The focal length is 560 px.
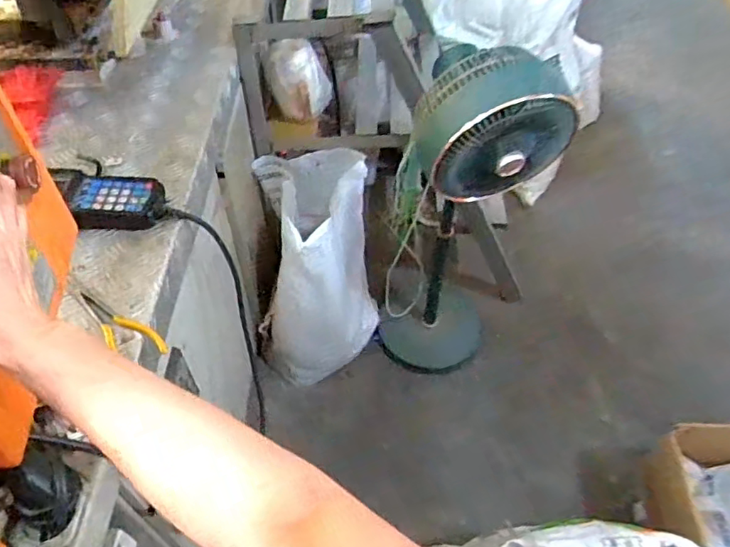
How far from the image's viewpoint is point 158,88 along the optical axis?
42.23 inches

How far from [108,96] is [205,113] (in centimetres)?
19.7

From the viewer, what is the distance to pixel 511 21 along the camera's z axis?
1731 mm

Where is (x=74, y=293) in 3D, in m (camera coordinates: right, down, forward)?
(-0.409, 0.028, 0.762)

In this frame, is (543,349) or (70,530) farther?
(543,349)

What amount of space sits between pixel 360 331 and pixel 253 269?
343mm

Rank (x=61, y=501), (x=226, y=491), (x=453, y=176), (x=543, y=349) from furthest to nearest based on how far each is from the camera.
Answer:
(x=543, y=349) → (x=453, y=176) → (x=61, y=501) → (x=226, y=491)

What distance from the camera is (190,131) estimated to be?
3.265 feet

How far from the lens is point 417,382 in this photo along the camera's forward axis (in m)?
1.55

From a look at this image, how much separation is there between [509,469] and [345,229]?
723mm

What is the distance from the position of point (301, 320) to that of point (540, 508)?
0.74m

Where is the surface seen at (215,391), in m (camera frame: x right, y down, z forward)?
(-0.296, 0.233, 1.089)

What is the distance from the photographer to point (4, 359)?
33.2cm

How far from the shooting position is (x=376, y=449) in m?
1.54

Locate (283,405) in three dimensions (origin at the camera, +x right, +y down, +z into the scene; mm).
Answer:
(-224, 360, 1515)

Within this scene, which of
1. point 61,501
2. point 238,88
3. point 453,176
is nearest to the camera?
point 61,501

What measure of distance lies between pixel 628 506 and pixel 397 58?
1.11 m

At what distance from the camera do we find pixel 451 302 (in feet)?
5.16

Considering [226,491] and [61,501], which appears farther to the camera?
[61,501]

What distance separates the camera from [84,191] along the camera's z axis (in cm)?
83.2

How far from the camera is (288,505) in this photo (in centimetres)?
34.7

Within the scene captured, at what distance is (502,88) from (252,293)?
0.76m

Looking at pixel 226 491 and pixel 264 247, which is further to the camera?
pixel 264 247
